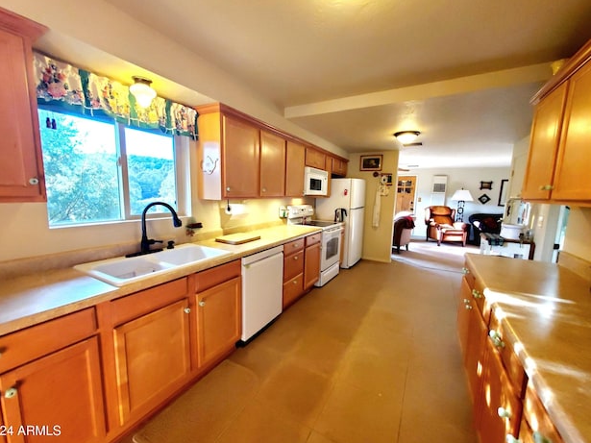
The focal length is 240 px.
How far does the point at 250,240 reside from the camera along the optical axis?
2.32m

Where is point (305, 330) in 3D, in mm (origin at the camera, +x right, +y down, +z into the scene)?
(91, 1077, 2405)

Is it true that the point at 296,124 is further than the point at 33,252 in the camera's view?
Yes

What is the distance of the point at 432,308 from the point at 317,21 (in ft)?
10.1

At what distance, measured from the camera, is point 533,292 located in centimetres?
133

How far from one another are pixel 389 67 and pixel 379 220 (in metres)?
3.26

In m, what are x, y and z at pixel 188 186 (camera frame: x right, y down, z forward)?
(-0.98, -0.32, 2.19)

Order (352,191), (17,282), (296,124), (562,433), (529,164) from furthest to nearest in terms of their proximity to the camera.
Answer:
(352,191) > (296,124) > (529,164) > (17,282) > (562,433)

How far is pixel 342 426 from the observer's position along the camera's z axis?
4.74ft

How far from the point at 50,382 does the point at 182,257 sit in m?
1.08

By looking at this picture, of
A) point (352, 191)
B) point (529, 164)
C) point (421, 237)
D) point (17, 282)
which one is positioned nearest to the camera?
point (17, 282)

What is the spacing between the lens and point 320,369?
1.90 m

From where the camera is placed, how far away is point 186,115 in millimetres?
2021

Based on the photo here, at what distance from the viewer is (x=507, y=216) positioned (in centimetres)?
398

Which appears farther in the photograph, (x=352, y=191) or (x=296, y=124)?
(x=352, y=191)

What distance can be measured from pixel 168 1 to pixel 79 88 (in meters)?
0.72

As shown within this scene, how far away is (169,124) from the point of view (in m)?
1.90

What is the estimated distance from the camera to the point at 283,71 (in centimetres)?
207

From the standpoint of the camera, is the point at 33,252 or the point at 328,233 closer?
the point at 33,252

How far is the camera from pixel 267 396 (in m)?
1.63

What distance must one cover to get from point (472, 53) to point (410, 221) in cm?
425

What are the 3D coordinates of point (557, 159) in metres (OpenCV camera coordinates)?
(1.51, -0.36, 1.42)

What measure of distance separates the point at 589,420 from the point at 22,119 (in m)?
2.16
